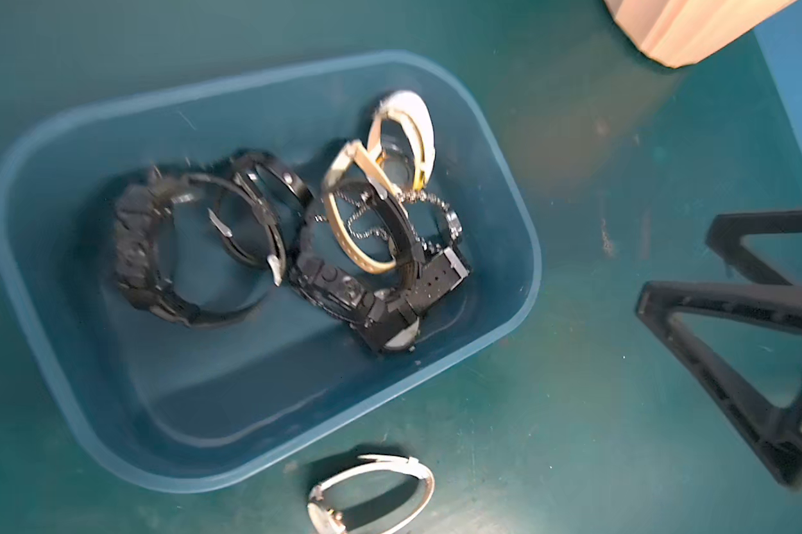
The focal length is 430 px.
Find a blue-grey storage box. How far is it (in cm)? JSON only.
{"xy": [184, 406], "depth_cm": 22.9}
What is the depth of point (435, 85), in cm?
25.3
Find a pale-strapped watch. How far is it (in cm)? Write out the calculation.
Location: (325, 518)
Opposite edges: (318, 533), (423, 464)
Span in pixels = √((423 − 318)² + (533 − 464)²) = 126 px
Actual span ≈ 6.9 cm
Distance from the camera = focal length × actual span ÷ span in pixels = 430 × 6.9 ÷ 126 = 23.5 cm
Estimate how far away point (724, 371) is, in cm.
15.4
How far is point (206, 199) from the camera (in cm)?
24.6
